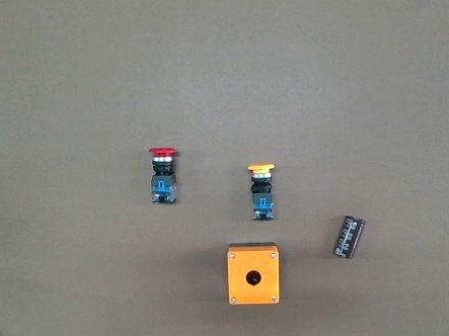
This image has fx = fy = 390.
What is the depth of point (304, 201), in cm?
60.1
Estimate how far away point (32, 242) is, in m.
0.615
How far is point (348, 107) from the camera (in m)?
0.576
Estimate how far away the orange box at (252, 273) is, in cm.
54.6
